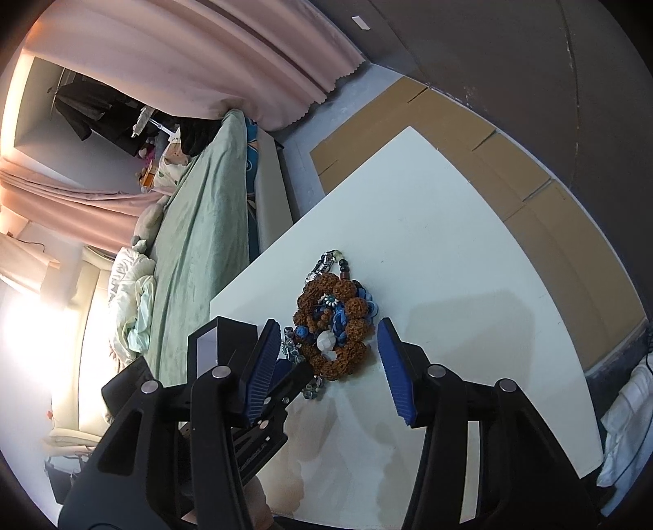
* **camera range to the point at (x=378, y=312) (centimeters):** 21.0
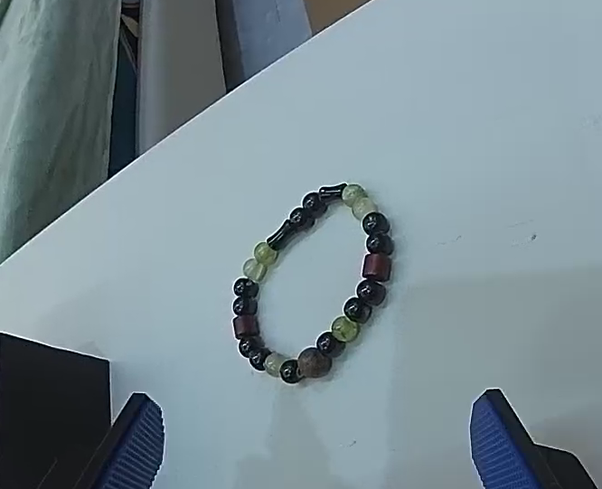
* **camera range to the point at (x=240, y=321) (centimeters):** 20.0
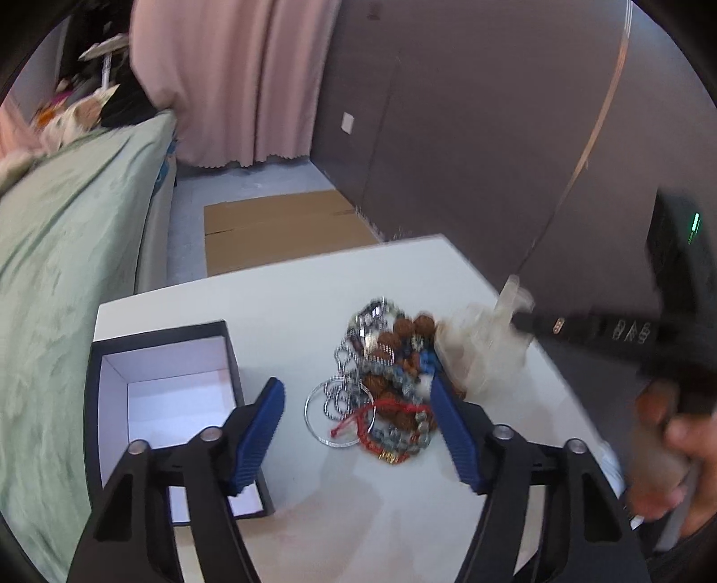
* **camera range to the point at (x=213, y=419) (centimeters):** 16.5
